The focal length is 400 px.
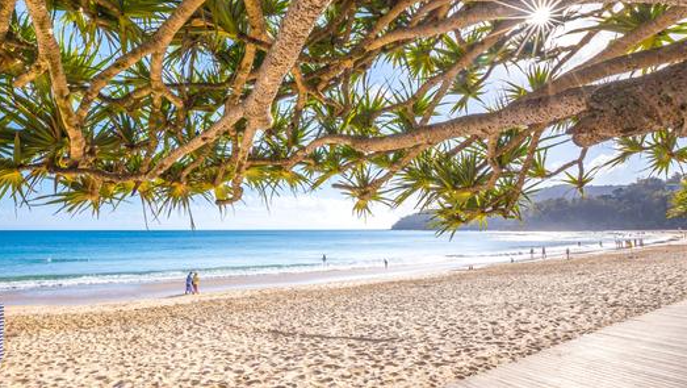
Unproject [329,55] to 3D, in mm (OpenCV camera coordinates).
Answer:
(-67, -631, 1796)

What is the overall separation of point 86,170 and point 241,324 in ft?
20.6

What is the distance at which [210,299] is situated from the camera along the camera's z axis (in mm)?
12452

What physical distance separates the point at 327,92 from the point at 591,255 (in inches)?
1008

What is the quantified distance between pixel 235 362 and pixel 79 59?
367 centimetres

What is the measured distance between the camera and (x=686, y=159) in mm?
2444

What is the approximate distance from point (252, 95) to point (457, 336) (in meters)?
4.58

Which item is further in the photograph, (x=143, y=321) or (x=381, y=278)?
(x=381, y=278)

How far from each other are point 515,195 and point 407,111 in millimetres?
790

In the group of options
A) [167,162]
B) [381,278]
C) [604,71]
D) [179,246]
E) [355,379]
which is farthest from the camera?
[179,246]

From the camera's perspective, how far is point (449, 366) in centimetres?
366

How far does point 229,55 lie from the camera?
174 centimetres

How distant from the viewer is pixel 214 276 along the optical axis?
21.7 meters

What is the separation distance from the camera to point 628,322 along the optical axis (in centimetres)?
321

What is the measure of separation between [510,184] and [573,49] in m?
0.80

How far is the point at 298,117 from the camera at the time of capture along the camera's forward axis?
6.20 ft

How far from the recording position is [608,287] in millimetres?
8635

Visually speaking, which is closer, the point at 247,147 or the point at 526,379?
the point at 247,147

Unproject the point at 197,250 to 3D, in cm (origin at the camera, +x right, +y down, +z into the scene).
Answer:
(-1540, 592, 4150)

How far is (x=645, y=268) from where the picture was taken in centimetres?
1255

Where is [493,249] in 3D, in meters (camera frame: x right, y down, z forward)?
(14.82, 5.44, 39.63)

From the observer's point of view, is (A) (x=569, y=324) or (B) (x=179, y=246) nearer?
(A) (x=569, y=324)

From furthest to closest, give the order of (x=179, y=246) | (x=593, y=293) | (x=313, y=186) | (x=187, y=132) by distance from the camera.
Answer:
1. (x=179, y=246)
2. (x=593, y=293)
3. (x=313, y=186)
4. (x=187, y=132)
